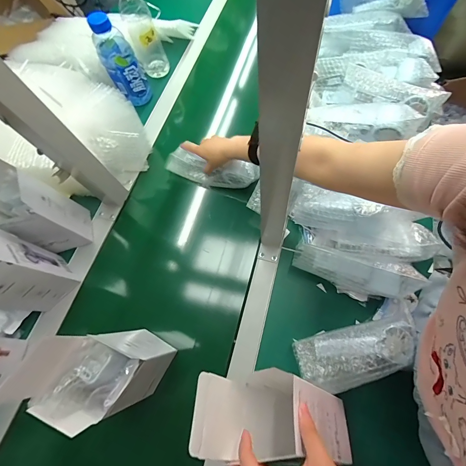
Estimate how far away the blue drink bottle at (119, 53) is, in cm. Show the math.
Edge pixels: (91, 12), (144, 105)
Physical size ~ 24.4 cm
Size in pixels = sqrt((144 - 91)**2 + (105 - 12)**2) = 107 px
Focal length ~ 290 px
Distance = focal length * physical size / size in pixels = 290 * 24.4 / 107 = 66.1 cm
